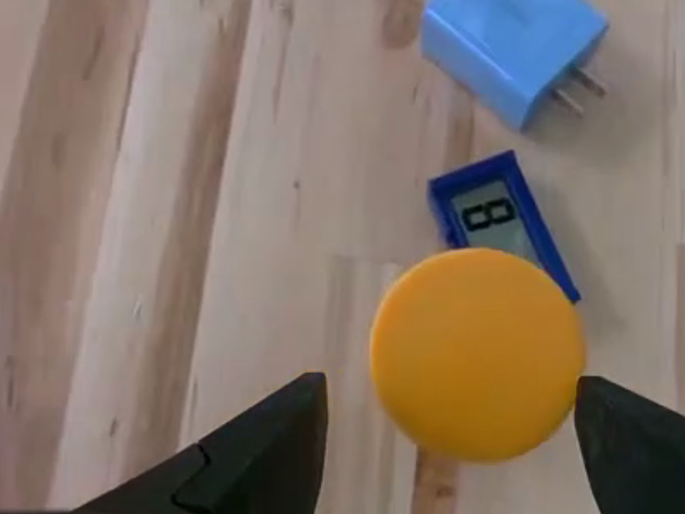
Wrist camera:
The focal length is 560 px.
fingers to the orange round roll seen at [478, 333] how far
16 mm
